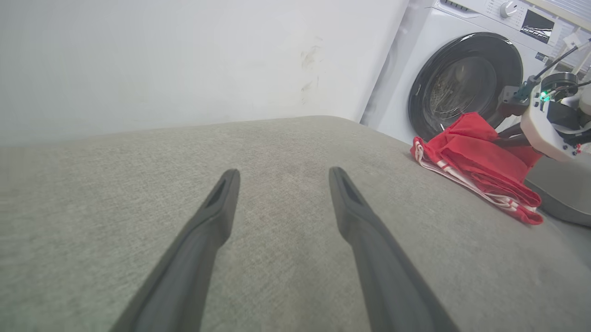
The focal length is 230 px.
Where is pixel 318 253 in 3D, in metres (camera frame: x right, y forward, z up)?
(0.016, 0.147, -0.062)

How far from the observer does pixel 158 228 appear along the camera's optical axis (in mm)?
135

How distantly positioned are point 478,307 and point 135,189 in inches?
9.88

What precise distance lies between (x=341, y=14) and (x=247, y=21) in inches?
13.45

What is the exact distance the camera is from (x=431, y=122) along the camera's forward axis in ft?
2.962

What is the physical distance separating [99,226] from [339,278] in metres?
0.143

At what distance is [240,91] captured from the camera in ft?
1.836

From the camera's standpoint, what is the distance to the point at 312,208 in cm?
18.8

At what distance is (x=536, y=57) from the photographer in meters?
0.810

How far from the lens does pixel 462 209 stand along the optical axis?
10.59 inches

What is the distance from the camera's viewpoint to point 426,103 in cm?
89.6

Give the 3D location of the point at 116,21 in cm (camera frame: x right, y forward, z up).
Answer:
(-27.5, 33.4, 21.0)

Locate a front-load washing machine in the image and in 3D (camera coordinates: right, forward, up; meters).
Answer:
(466,78), at (0.674, 0.869, 0.313)

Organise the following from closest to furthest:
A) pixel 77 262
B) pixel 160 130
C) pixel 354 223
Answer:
pixel 354 223, pixel 77 262, pixel 160 130

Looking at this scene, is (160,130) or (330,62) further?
(330,62)

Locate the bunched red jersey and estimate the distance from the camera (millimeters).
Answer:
[475, 156], 331 millimeters

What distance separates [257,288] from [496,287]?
185 mm

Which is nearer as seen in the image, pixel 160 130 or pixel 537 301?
pixel 537 301

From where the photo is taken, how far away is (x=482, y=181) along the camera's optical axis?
320 mm
